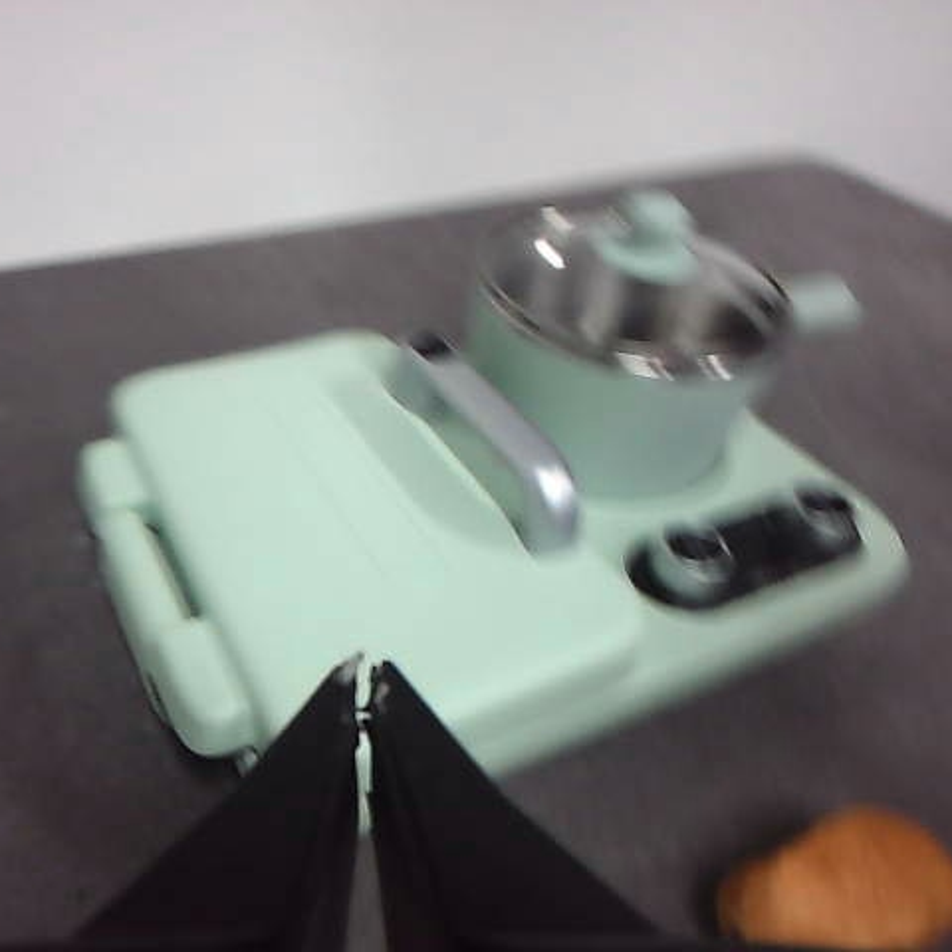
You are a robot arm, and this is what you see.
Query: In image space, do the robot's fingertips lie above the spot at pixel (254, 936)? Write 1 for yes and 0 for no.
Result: 1.
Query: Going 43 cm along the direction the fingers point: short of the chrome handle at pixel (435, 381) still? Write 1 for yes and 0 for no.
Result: 0
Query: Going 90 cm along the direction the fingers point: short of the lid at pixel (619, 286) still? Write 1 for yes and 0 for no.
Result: 0
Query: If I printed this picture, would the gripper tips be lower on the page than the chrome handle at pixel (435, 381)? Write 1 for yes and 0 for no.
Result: 1.
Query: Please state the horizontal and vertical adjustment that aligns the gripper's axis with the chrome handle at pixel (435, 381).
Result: You'd move 1.3 in right and 1.4 in down.
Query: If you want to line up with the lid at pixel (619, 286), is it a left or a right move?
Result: Right.
